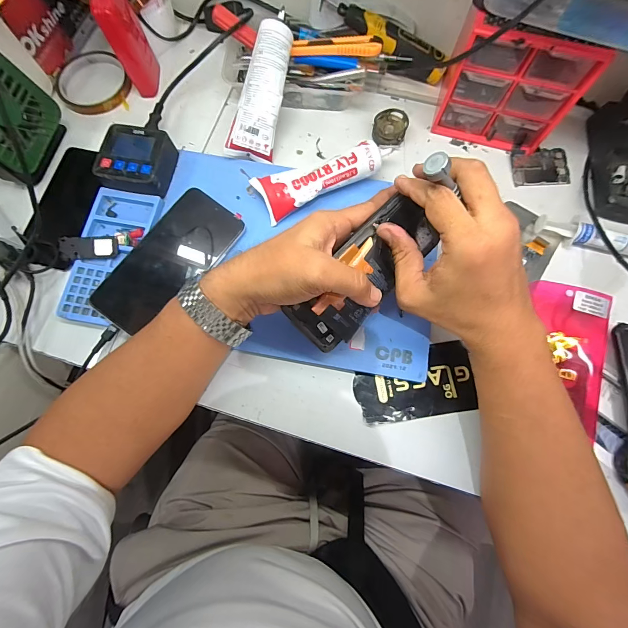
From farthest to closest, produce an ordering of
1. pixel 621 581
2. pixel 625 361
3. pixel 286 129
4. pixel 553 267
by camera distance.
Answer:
pixel 286 129 → pixel 553 267 → pixel 625 361 → pixel 621 581

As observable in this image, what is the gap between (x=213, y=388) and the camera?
1.094 feet

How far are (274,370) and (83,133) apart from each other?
0.376m

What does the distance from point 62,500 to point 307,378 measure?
0.690ft

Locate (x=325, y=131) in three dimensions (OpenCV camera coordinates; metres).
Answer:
(0.014, -0.227, 0.416)

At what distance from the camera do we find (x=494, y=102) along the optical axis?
1.210ft

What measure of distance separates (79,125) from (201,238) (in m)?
0.239

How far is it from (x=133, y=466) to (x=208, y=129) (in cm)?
38.5

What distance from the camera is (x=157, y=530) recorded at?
16.67 inches

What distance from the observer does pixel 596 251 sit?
1.210 feet

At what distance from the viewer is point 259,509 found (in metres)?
0.448

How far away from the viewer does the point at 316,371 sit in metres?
0.337

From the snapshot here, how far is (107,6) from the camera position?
13.36 inches

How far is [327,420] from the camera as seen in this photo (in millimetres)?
326

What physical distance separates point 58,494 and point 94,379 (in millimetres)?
83

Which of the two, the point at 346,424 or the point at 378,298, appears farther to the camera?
the point at 346,424

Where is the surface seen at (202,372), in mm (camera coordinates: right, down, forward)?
(-94, 49, 282)

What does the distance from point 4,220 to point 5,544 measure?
1.067 feet

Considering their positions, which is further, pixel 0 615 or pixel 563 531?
pixel 563 531

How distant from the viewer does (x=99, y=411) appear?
260 mm

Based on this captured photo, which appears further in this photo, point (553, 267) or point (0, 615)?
point (553, 267)

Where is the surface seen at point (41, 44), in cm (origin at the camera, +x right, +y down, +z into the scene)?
(-31.9, -31.7, 39.3)

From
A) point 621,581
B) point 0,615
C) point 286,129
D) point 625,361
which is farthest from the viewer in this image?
point 286,129
